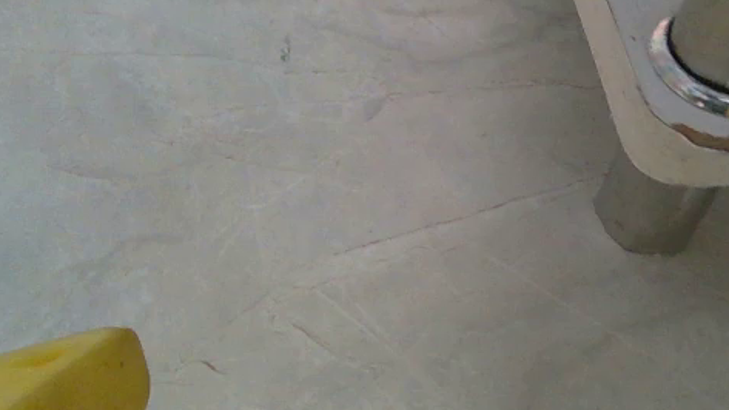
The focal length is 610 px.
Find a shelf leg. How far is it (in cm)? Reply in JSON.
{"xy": [654, 218], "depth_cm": 15.1}
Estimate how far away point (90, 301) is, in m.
0.15
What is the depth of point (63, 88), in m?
0.20
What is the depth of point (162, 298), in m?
0.15
